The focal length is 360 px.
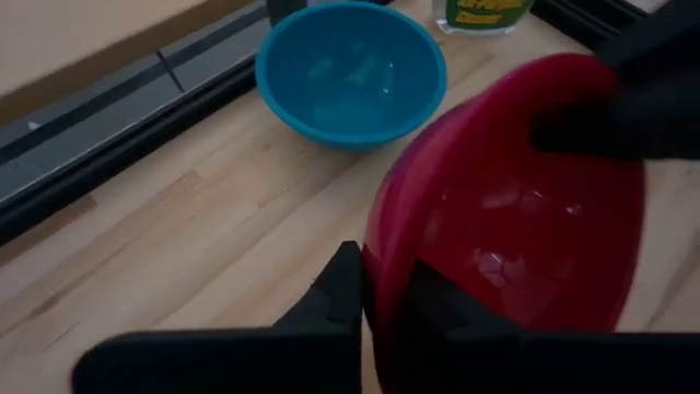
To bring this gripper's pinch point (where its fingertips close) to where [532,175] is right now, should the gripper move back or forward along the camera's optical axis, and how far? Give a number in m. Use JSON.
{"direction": "forward", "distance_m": 0.025}

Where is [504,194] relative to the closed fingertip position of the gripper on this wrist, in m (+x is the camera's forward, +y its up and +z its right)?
(0.025, 0.022, 0.048)

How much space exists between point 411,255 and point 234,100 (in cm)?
32.5

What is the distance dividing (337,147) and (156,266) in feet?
0.557

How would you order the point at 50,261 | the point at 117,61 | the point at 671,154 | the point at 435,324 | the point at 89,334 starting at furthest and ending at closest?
the point at 117,61 → the point at 50,261 → the point at 89,334 → the point at 671,154 → the point at 435,324

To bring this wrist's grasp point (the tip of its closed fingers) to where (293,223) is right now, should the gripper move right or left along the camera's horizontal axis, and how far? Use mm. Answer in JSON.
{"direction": "left", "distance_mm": 60}

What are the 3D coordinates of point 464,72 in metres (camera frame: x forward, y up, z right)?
(0.383, 0.139, 0.121)

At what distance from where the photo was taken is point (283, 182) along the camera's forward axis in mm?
314

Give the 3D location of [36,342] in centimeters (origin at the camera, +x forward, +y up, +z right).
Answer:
(24.9, -10.0, -22.5)

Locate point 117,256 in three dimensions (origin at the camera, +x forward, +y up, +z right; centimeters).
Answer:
(27.8, -4.4, -18.7)

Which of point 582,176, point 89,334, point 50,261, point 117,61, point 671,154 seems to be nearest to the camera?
point 671,154

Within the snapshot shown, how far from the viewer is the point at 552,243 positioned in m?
0.140

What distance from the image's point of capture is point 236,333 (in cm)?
3.5

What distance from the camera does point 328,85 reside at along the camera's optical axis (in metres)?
0.338

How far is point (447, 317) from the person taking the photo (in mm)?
63

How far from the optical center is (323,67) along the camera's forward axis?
0.332 meters

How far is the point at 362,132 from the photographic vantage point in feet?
1.103

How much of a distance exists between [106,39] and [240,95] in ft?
0.427

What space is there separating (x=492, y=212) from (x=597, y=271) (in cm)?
4.7

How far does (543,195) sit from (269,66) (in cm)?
23.7

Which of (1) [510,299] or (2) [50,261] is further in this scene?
(2) [50,261]

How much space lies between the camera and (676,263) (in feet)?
0.968

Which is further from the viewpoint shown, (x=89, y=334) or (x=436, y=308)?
(x=89, y=334)

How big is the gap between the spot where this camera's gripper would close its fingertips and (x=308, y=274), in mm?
180

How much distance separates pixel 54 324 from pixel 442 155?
1.024ft

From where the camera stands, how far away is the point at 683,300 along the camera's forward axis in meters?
0.281
